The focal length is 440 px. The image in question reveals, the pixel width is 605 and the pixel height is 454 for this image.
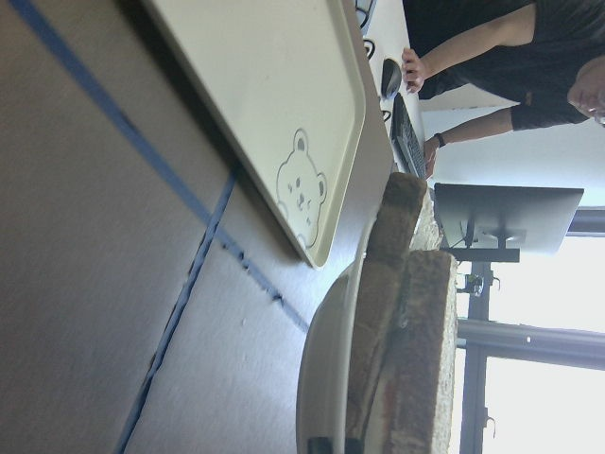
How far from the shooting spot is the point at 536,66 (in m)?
1.444

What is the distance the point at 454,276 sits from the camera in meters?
0.167

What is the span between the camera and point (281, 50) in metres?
0.393

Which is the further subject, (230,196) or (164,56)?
(230,196)

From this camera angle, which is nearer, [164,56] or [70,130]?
[70,130]

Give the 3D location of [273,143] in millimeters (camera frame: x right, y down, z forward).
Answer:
(-26, -76, 388)

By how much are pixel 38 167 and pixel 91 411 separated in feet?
0.409

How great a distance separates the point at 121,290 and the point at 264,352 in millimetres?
178

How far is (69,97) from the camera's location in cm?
20.6

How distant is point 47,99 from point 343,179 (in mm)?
385

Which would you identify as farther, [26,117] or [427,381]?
[26,117]

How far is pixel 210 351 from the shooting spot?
1.023 ft

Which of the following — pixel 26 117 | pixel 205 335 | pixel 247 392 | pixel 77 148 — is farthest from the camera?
pixel 247 392

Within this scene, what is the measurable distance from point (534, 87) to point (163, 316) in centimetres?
159.3

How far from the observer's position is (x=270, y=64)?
37.7cm

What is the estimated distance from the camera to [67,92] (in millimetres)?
205

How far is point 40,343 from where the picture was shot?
0.651 ft

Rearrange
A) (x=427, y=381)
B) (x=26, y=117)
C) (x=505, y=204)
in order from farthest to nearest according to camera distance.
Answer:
(x=505, y=204), (x=26, y=117), (x=427, y=381)

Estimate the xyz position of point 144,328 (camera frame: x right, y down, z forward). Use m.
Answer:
(-0.092, 0.057, 0.254)

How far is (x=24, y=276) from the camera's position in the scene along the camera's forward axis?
0.191 meters

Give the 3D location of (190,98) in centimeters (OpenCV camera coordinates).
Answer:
(-7.3, -8.5, 28.5)

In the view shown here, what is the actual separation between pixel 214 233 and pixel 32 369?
144 mm

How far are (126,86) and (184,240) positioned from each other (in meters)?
0.099
